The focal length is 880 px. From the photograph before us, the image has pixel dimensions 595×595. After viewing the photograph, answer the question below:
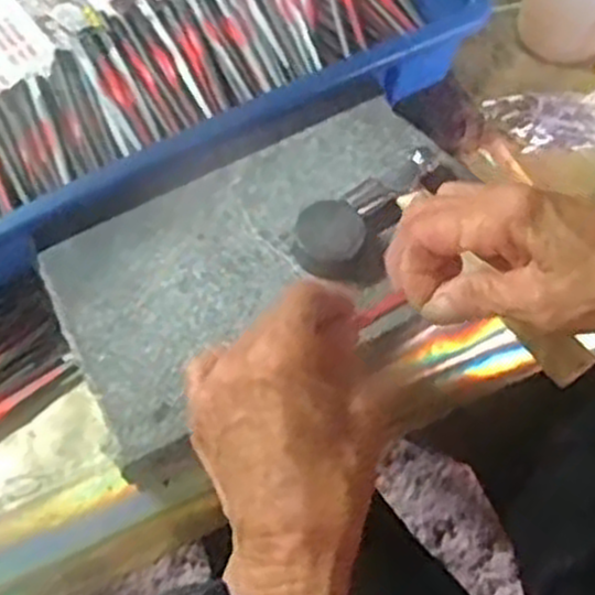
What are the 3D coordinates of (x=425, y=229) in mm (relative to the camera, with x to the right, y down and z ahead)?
(54, -29, 377)

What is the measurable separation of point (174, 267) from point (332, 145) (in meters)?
0.120

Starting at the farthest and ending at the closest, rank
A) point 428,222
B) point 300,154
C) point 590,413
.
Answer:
point 590,413, point 300,154, point 428,222

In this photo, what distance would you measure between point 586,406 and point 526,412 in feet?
0.121

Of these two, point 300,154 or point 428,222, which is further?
point 300,154

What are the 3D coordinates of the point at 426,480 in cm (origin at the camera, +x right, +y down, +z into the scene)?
(14.7, 21.1, 103.2)

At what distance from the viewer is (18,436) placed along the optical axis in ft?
1.620

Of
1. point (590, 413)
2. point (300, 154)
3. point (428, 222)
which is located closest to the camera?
point (428, 222)

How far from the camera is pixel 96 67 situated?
1.769 ft

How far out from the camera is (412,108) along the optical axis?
0.603 meters

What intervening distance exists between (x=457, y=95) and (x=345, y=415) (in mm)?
352

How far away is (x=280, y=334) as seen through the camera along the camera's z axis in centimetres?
31.2

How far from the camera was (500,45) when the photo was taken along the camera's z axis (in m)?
0.627

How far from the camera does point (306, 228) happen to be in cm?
46.9

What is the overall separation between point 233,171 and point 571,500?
0.970 feet

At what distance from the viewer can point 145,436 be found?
1.424 ft

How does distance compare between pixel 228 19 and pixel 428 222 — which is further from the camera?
pixel 228 19

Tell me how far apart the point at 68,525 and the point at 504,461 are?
0.278 meters

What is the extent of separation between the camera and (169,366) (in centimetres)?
45.3

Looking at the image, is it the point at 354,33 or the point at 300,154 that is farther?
the point at 354,33

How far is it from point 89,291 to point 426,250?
0.195 meters

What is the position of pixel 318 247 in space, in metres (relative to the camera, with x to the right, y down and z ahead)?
(0.011, -0.027, 0.464)

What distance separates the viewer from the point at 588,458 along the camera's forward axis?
0.566 meters
